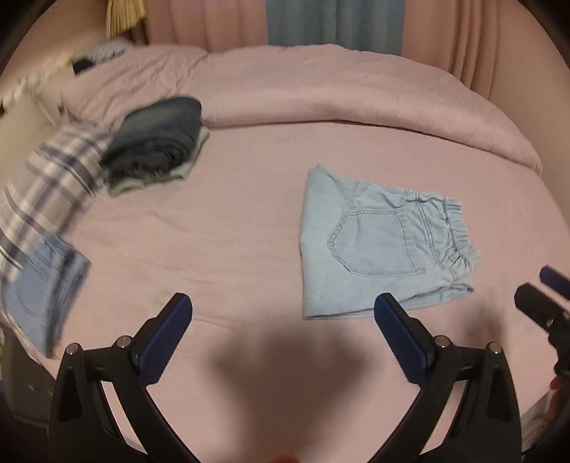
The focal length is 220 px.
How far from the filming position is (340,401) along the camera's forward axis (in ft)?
0.597

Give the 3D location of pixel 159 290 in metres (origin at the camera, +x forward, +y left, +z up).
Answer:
(0.276, 0.188, -0.084)

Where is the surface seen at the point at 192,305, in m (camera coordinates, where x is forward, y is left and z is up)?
(0.262, 0.125, -0.096)

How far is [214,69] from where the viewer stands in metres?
0.715

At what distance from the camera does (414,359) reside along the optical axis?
0.063 meters

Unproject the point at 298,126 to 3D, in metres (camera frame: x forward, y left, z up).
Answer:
(0.510, -0.029, 0.269)

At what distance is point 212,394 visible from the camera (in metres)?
0.192

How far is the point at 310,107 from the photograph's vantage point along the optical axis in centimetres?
48.7

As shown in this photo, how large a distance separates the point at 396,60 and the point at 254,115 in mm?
926

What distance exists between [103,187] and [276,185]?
19.55 inches

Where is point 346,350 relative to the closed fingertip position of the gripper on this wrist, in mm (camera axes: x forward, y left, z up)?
(87, -67, -98)

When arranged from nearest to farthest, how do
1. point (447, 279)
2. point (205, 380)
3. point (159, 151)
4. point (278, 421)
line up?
point (278, 421) < point (205, 380) < point (447, 279) < point (159, 151)

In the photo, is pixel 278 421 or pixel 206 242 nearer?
pixel 278 421

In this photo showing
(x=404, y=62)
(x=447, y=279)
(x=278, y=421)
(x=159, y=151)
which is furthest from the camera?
(x=404, y=62)

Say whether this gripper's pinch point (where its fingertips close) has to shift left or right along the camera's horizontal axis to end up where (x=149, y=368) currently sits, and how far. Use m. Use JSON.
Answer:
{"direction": "left", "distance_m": 0.050}

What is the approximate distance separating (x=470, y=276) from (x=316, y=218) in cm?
26.2

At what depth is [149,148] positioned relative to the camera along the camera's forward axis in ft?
1.245

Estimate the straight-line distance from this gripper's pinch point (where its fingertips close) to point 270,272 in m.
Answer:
0.159

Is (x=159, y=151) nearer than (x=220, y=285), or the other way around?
(x=220, y=285)

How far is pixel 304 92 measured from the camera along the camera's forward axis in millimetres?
480

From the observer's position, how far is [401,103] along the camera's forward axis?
1.489 ft

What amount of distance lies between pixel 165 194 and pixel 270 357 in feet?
1.204

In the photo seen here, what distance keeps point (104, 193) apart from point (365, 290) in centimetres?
63.0

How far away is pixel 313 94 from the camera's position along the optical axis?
1.562 feet

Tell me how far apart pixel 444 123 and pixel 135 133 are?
792mm

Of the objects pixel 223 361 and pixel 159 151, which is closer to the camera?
pixel 223 361

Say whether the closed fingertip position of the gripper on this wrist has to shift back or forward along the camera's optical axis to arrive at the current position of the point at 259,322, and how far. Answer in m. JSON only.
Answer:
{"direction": "forward", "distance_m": 0.116}
